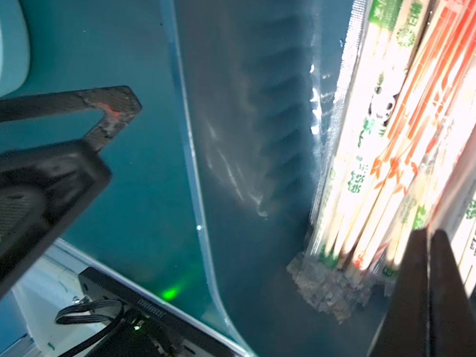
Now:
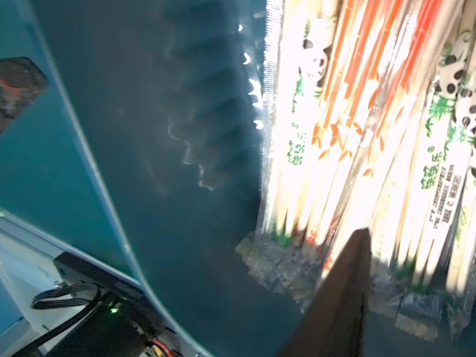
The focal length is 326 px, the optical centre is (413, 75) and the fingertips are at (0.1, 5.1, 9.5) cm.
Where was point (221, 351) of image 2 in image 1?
out of view
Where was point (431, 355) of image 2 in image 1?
out of view
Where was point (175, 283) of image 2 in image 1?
[237, 296]
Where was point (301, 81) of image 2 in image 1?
[370, 120]
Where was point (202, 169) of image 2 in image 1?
[267, 194]
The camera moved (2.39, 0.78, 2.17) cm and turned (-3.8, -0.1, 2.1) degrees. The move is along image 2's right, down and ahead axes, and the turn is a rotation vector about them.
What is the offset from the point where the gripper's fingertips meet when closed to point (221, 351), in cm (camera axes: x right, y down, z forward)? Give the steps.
Same point in image 1: out of view, so can't triangulate
Depth by eye: about 14.5 cm
Right of the camera: about -8.5 cm
Down from the camera: about 11.5 cm
Offset = (right, down, depth) - fingertips = (-8.5, 11.5, 14.5) - (0.1, 5.1, 9.5) = (-8.6, 6.4, 5.0) cm
Would closing now pinch that exact spot? no
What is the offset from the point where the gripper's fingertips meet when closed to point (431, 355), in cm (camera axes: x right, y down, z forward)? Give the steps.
Same point in image 1: out of view, so can't triangulate
Depth by eye: about 15.1 cm
Right of the camera: about 0.8 cm
Down from the camera: about 12.1 cm
Offset = (right, down, depth) - fingertips = (0.8, 12.1, 15.1) - (0.1, 5.1, 9.5) = (0.7, 7.0, 5.6) cm
Would closing now pinch that exact spot? no
